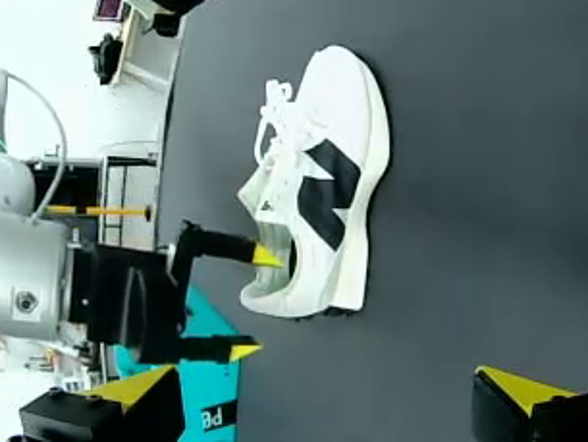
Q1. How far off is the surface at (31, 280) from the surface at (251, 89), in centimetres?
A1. 51.4

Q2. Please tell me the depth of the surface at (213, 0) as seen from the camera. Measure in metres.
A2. 0.893

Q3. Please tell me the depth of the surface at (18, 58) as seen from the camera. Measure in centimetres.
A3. 242.9

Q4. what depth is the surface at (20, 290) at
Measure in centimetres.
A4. 23.8

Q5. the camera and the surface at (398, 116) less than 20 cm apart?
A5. No.

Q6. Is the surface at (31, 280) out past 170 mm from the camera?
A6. Yes.

